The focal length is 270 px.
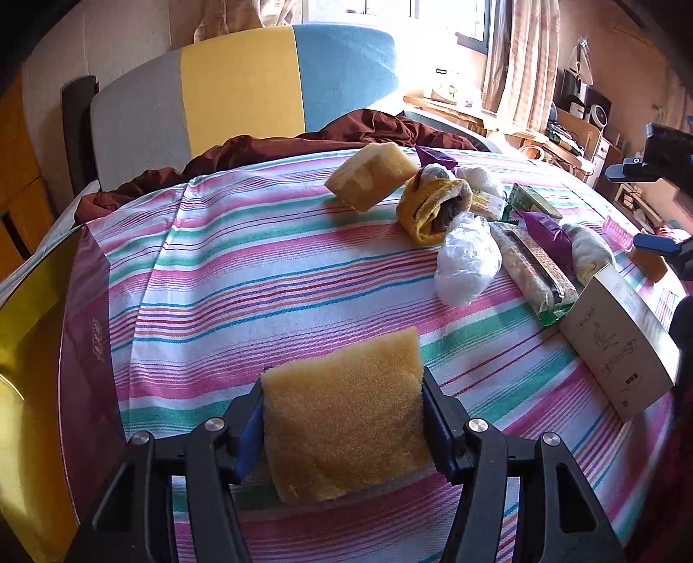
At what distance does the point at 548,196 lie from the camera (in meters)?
0.32

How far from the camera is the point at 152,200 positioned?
270mm

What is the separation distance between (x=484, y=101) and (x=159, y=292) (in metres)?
1.72

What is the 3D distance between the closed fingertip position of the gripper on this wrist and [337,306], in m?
0.04

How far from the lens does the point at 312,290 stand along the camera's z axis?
16.5 cm

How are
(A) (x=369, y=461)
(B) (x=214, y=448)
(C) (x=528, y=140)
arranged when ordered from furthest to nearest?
(C) (x=528, y=140)
(A) (x=369, y=461)
(B) (x=214, y=448)

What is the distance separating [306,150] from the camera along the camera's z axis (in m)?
0.35

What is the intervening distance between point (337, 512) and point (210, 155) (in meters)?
0.44

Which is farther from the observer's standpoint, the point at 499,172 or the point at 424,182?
the point at 499,172

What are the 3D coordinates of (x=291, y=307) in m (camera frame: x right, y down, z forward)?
(-0.032, 0.003, 0.155)

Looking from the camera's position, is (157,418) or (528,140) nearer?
(157,418)

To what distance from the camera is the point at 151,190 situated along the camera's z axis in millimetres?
348

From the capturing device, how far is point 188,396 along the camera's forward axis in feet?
0.39

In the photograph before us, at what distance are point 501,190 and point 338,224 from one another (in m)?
0.19

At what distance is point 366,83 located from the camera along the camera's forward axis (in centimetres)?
68.6

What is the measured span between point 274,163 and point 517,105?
5.268 feet

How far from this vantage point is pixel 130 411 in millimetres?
103

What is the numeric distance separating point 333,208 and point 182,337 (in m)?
0.17

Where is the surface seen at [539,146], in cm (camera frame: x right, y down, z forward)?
(89.0, -71.6, 81.1)

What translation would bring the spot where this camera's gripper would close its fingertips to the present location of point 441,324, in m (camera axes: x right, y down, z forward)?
(0.057, -0.022, 0.020)

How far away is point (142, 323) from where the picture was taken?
14.3cm

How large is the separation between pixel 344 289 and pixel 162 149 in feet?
2.86

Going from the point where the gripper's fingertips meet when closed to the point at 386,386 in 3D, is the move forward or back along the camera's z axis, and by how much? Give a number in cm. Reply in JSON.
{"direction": "back", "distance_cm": 3.5}

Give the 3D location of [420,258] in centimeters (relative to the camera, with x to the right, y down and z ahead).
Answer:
(5.5, -3.2, 18.8)

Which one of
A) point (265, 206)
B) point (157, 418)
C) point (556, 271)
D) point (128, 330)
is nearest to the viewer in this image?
point (157, 418)

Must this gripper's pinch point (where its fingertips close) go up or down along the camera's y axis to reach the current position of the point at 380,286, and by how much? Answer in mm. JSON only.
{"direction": "up", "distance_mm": 45}
